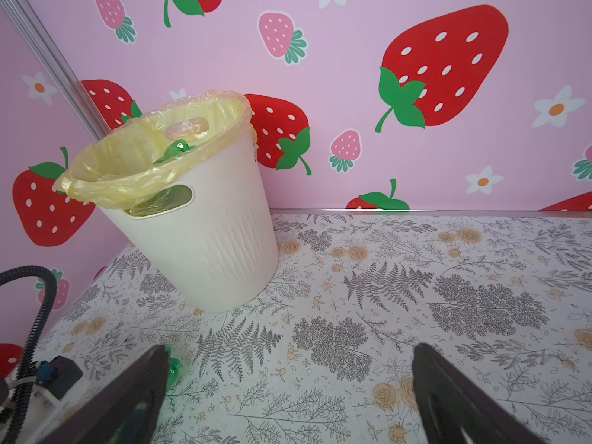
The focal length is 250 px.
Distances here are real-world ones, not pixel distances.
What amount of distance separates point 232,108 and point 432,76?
35.3cm

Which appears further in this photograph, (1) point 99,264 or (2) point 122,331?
(1) point 99,264

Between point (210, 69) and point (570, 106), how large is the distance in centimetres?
65.0

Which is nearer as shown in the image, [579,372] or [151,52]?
[579,372]

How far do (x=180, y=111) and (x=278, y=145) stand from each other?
219 mm

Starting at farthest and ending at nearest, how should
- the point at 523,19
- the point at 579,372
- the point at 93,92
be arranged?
the point at 93,92 → the point at 523,19 → the point at 579,372

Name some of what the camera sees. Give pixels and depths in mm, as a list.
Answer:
- cream bin [208,251]: 378 mm

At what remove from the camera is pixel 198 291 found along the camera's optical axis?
1.434ft

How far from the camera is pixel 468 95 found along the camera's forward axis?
0.437 metres

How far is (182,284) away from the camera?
42.6cm

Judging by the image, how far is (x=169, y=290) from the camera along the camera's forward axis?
55.3 cm

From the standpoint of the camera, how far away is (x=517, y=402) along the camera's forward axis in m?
0.313

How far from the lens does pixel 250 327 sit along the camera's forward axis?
45.3 cm

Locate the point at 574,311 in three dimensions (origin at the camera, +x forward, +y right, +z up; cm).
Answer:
(37.1, 39.9, -12.0)

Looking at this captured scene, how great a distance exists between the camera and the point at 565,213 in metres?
0.502

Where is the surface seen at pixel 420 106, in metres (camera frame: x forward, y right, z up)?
(0.467, 0.231, 0.201)

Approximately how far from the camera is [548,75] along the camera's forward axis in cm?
39.6

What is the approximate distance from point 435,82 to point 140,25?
22.96 inches
